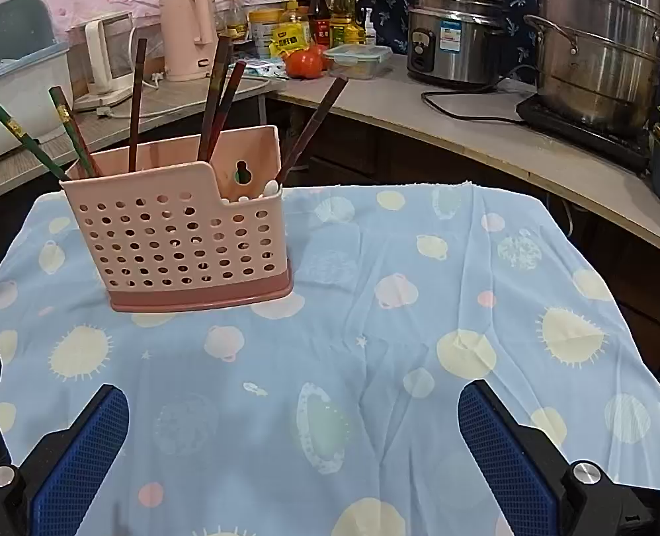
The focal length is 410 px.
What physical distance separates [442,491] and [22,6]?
3.351 feet

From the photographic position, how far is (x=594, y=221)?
1.935 ft

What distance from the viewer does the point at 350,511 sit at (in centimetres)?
22.5

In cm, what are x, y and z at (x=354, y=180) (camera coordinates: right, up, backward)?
(6.2, 21.4, -99.5)

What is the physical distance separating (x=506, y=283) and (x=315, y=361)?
0.20 meters

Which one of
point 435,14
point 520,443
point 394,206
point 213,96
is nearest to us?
point 520,443

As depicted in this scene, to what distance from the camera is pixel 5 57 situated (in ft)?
1.96

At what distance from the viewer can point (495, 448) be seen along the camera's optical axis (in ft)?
0.28

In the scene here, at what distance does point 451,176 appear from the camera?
72.9cm

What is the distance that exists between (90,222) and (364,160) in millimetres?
719

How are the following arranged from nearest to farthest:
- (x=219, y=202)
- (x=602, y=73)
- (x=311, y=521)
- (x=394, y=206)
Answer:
(x=311, y=521)
(x=219, y=202)
(x=394, y=206)
(x=602, y=73)

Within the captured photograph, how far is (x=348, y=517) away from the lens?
222 mm

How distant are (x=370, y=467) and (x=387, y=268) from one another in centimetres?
20.6

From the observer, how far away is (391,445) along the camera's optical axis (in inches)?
10.28

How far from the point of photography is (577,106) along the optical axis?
0.62 metres

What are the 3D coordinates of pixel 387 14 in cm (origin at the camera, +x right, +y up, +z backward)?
(21.5, 87.3, -121.9)

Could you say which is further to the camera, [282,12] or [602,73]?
[282,12]

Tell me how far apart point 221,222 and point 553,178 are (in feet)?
1.59

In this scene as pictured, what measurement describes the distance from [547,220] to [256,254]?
1.140 feet

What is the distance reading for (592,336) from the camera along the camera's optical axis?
0.31 meters

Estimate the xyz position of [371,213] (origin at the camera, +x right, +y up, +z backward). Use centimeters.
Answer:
(4.9, 6.2, -47.1)

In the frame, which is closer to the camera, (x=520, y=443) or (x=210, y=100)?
(x=520, y=443)

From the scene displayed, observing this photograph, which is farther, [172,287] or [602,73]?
[602,73]
